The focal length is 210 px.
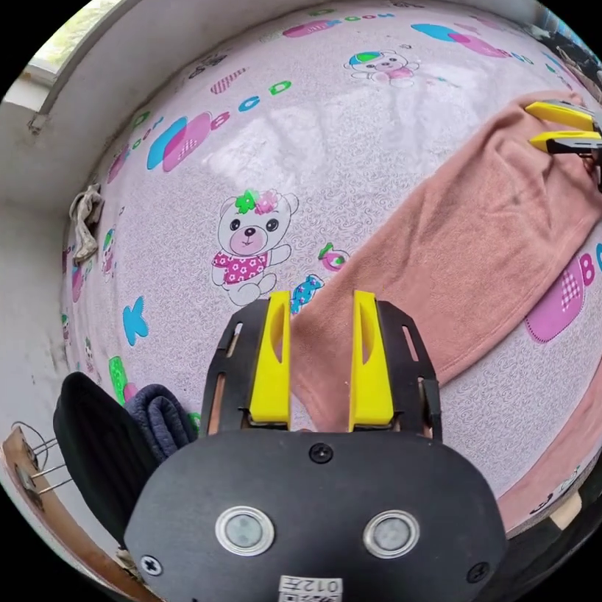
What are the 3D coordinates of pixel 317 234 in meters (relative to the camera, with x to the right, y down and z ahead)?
(0.016, -0.067, 0.200)

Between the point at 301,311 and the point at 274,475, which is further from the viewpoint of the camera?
the point at 301,311

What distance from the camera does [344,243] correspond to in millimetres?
192

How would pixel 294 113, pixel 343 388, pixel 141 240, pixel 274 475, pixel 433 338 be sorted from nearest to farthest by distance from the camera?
1. pixel 274 475
2. pixel 433 338
3. pixel 343 388
4. pixel 294 113
5. pixel 141 240

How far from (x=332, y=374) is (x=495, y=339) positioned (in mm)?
164

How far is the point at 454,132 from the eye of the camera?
14.8 centimetres

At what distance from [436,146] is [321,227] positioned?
6.55 inches

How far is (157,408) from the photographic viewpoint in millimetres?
201

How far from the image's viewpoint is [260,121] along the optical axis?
0.23 m

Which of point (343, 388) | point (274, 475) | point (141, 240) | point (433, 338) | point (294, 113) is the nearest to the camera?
point (274, 475)

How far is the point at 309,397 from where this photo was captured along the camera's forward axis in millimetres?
194

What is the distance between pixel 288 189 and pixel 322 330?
157mm

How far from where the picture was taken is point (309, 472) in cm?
4.3

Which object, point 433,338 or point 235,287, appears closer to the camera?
point 433,338

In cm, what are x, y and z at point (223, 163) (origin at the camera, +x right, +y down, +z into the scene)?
(-11.6, -19.8, 25.0)

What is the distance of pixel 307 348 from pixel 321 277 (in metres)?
0.07

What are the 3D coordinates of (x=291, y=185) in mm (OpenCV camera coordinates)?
(-12, -129, 212)

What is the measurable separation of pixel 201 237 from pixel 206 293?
7.7cm

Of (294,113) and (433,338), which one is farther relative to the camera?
(294,113)

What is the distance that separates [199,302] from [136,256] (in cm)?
20.8

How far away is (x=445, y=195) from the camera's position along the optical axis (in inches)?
5.99

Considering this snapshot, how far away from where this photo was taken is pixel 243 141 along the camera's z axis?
241mm

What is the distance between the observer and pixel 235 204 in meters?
0.24
